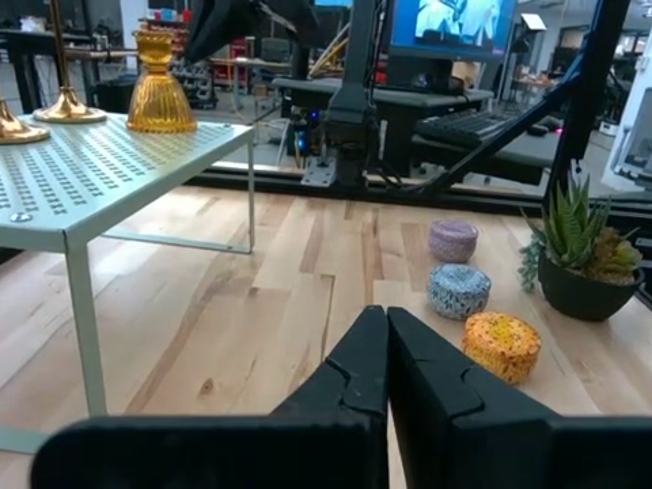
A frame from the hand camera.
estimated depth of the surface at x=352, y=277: 520 millimeters
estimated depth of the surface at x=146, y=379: 358 millimeters
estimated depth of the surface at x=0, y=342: 390 millimeters
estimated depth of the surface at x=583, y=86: 678 millimeters
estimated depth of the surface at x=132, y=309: 444 millimeters
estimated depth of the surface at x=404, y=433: 83 millimeters
